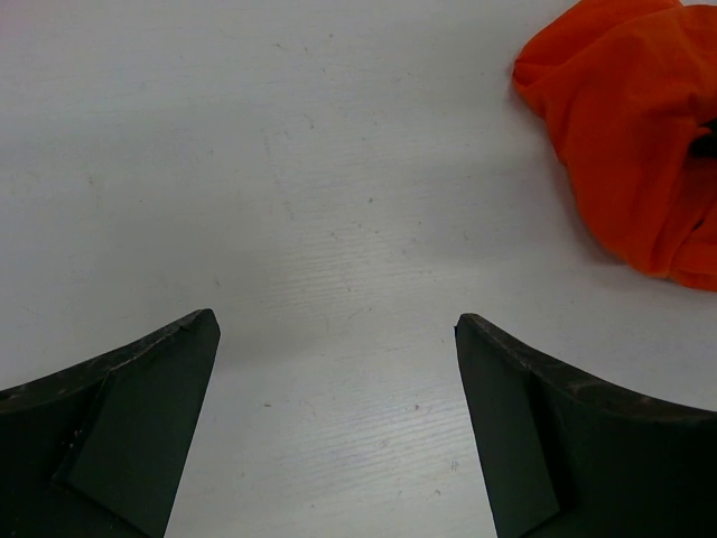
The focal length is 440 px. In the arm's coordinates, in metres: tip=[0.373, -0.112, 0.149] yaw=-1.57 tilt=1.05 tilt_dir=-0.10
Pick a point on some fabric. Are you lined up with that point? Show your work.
Fabric: pixel (618, 75)
Where the gripper would land if lowered vertically: (307, 331)
Gap right in the picture ≈ 0.181 m
Gap up in the picture ≈ 0.152 m
Picture right, in the arm's axes = (cos(yaw), sin(yaw)) = (cos(-1.57), sin(-1.57)) = (0.001, -1.000)
Picture up, in the arm's axes = (-sin(yaw), cos(yaw)) = (1.000, 0.001)
Move = gap right × picture right + gap up × picture up = 0.181 × (0.001, -1.000) + 0.152 × (1.000, 0.001) = (0.152, -0.181) m
New position = tip + move = (0.373, -0.112) + (0.152, -0.181) = (0.525, -0.293) m
Distance to move = √(0.152² + (-0.181)²) = 0.236 m
Lined up (within 0.02 m)? 0.236 ≥ 0.02, so no
